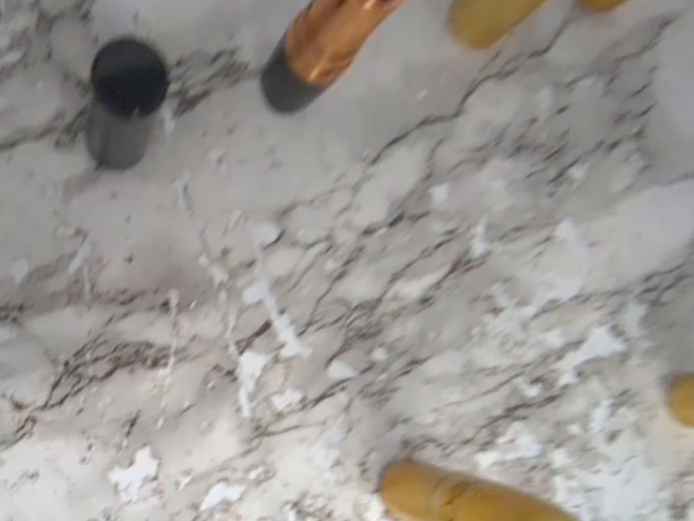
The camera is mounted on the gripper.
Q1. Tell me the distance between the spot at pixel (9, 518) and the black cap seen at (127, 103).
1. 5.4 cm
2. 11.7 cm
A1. 2.

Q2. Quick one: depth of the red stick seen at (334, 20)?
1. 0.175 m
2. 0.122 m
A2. 1.

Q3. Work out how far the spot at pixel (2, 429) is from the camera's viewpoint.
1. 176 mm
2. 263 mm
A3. 1.

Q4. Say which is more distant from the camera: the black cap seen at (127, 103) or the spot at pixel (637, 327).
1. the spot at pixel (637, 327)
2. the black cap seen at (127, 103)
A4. 1.

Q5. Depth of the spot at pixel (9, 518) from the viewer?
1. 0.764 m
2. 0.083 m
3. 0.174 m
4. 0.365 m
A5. 3.

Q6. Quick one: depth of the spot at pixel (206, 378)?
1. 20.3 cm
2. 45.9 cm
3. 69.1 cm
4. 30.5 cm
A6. 1.

